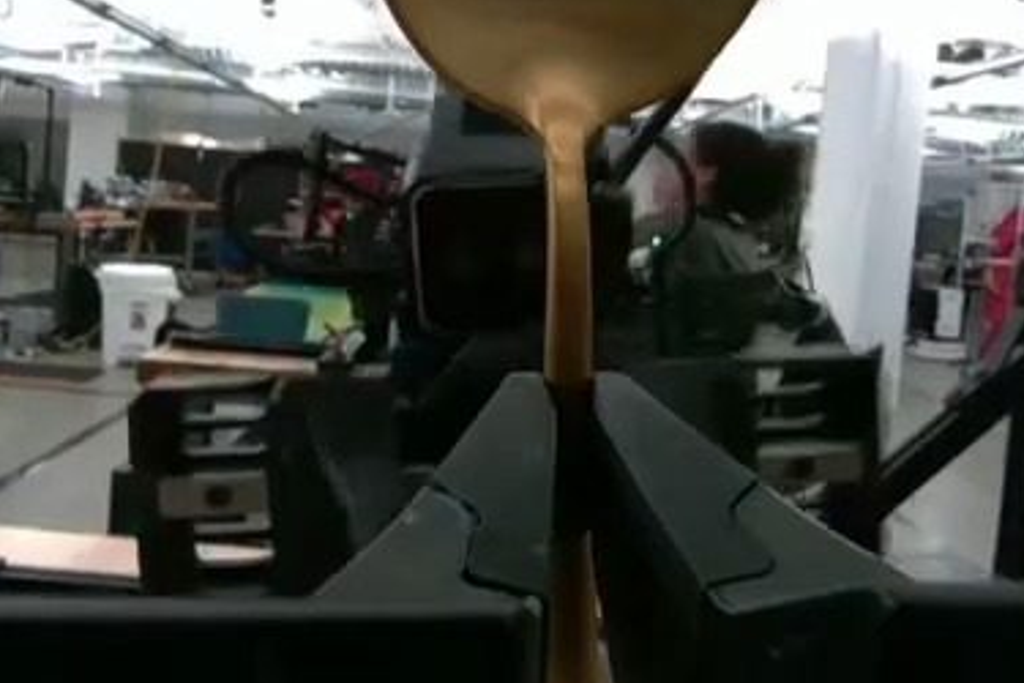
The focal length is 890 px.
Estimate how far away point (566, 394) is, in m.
0.098
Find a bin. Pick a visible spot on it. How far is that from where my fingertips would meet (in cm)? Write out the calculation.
Where the fingertips would meet: at (565, 418), depth ≈ 11.0 cm
Bin: at (140, 288), depth ≈ 503.5 cm
Ahead = object depth − fingertip depth = 503.5 − 11.0 = 492.5 cm
Right of the fingertips ≈ -196.5 cm
Down from the fingertips ≈ 12.0 cm
Straight-line distance = √(ahead² + right² + down²) = √(492.5² + (-196.5)² + 12.0²) = 530.4 cm
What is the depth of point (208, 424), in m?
0.221
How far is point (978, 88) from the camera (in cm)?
482.4
